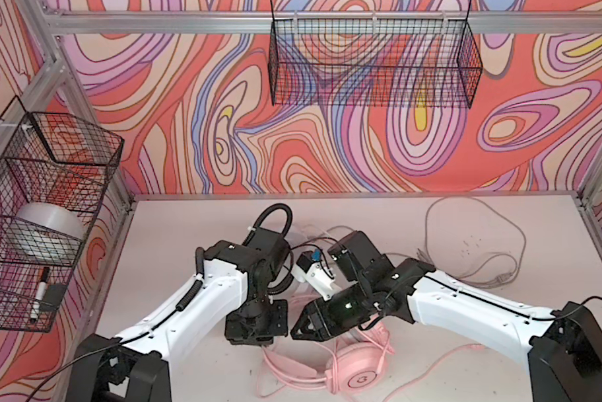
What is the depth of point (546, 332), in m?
0.52
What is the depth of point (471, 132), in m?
1.16
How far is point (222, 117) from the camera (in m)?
1.11
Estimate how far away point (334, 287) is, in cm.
80.3
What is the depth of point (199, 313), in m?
0.54
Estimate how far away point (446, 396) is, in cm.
91.1
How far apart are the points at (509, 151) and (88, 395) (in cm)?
105.9
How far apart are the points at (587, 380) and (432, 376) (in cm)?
43.9
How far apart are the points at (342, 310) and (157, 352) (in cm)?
33.6
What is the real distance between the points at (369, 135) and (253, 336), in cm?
59.9
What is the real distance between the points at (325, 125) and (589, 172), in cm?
69.5
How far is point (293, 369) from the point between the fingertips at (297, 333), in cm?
6.7
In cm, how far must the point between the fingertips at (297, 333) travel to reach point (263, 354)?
6.7
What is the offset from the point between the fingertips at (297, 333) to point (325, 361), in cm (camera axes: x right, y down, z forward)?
4.9, 4.1, -3.6
